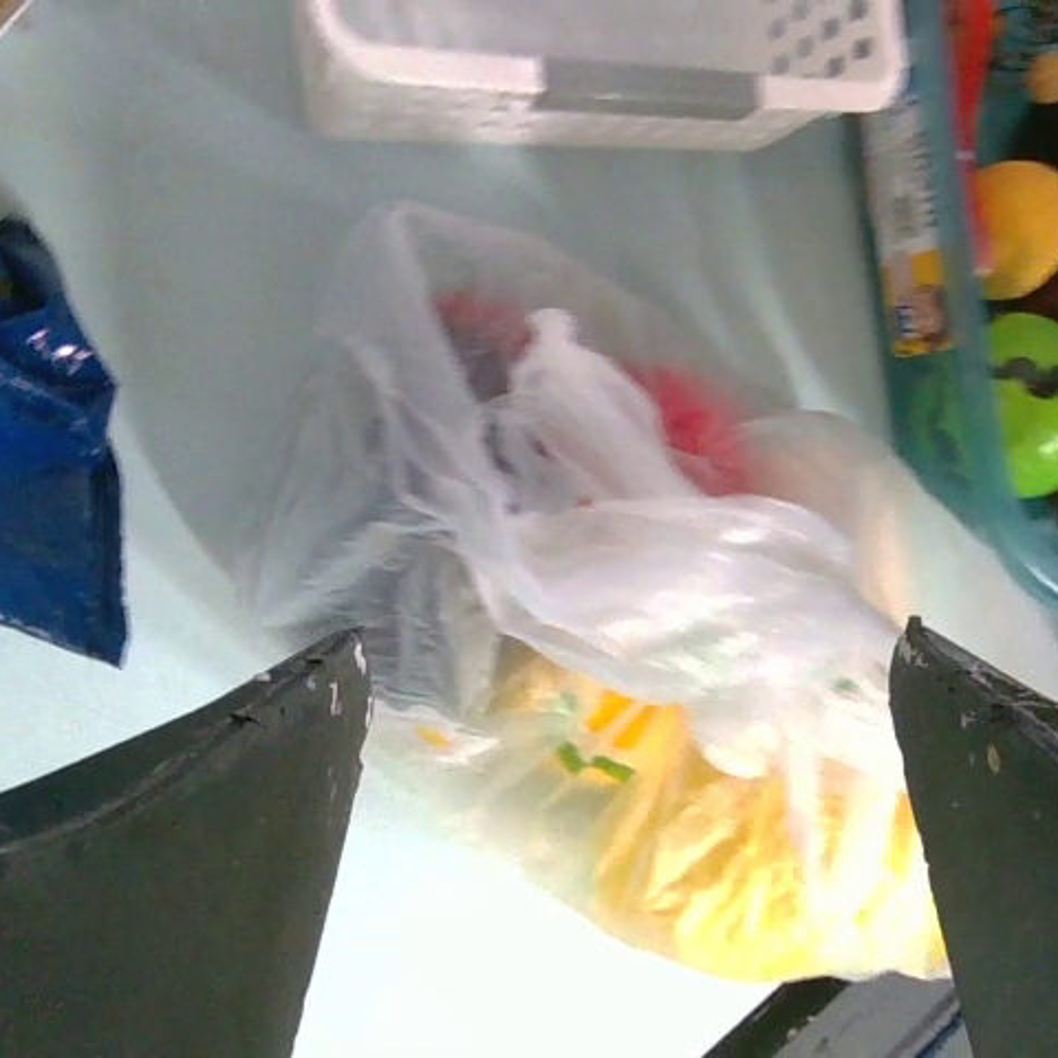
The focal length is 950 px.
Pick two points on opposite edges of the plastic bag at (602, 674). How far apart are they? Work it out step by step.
Physical size: about 19.0 cm
Endpoints: (490, 847), (766, 422)
Apparent size = sqrt((766 - 490)^2 + (847 - 422)^2) = 507 px
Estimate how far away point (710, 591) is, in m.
0.214
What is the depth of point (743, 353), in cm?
41.2
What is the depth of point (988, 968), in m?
0.108
